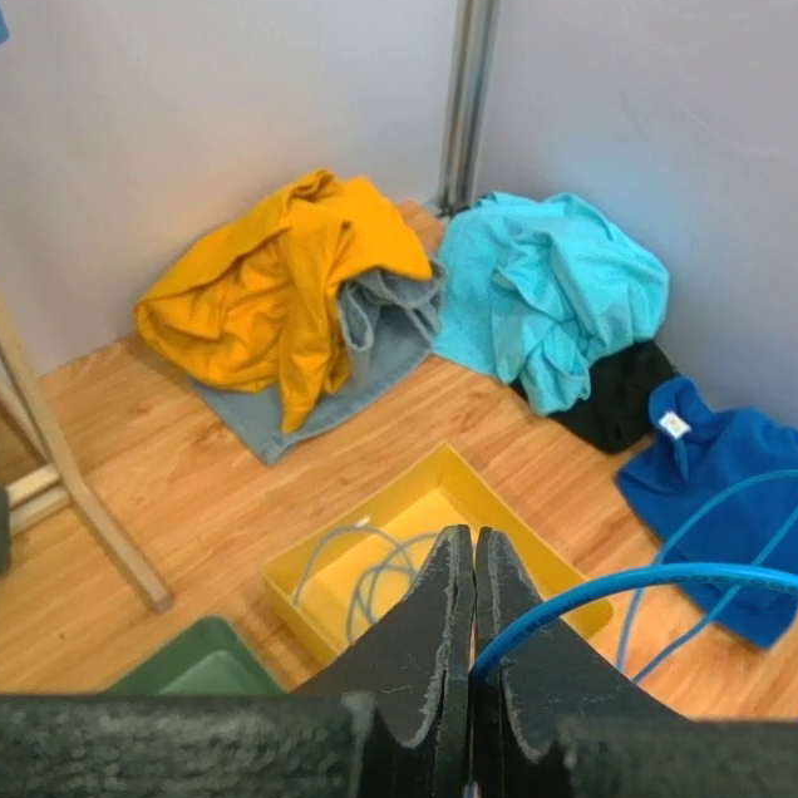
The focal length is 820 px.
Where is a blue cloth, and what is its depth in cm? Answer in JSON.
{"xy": [553, 287], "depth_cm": 75.4}
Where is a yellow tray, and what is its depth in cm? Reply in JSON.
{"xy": [437, 497], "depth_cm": 71.0}
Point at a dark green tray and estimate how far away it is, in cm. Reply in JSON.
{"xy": [202, 664], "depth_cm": 59.7}
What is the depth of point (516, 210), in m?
0.820
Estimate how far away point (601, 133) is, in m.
0.781
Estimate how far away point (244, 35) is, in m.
0.652
